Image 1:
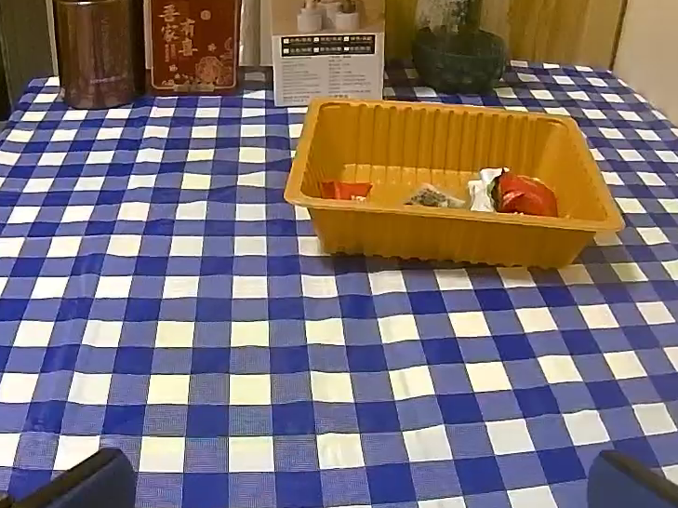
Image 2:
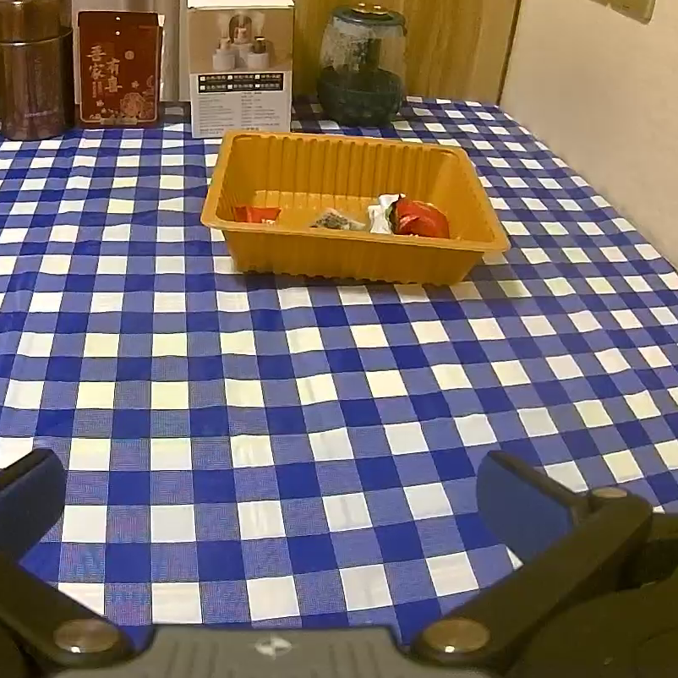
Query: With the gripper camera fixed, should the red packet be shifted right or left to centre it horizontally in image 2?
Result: right
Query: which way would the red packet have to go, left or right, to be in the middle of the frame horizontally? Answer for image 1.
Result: right
